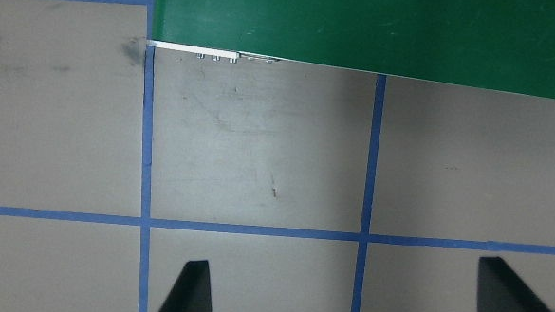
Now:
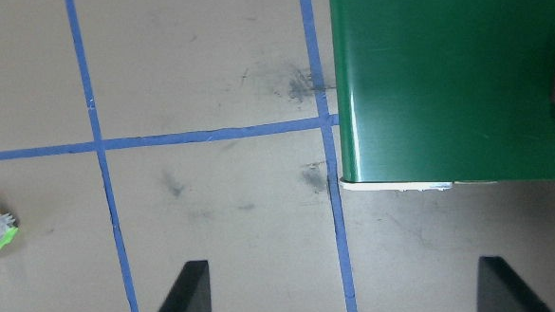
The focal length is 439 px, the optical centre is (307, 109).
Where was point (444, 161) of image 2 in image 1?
[236, 34]
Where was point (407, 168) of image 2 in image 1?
[210, 35]
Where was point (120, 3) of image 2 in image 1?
out of view
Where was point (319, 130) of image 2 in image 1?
[145, 7]
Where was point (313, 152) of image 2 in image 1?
[136, 26]
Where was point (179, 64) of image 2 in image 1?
out of view
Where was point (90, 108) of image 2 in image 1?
out of view
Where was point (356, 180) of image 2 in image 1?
[160, 39]
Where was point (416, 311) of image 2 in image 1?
[202, 183]
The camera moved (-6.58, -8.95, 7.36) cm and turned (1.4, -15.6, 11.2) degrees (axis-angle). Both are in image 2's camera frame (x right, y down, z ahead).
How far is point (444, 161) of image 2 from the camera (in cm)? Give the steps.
In image 1: (236, 34)
Lens distortion: small
Corrected for the turn = (236, 34) rotated by (-1.4, 15.6, -11.2) degrees = (344, 49)
Parallax in y = 49 - 161 = -112 px
Pixels from centre = 49 - 109 = -60 px
Depth = (focal length × move down - pixels from centre × move ahead) / parallax = (439 × (-8.95) - (-60) × 7.36) / (-112) = (-3929.05 - (-441.6)) / (-112) = -3487.45 / (-112) = 31.1 cm
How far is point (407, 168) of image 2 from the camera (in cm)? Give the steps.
In image 1: (210, 35)
Lens distortion: small
Corrected for the turn = (210, 35) rotated by (-1.4, 15.6, -11.2) degrees = (319, 56)
Parallax in y = 56 - 168 = -112 px
Pixels from centre = 56 - 109 = -53 px
Depth = (focal length × move down - pixels from centre × move ahead) / parallax = (439 × (-8.95) - (-53) × 7.36) / (-112) = (-3929.05 - (-390.08)) / (-112) = -3538.97 / (-112) = 31.6 cm
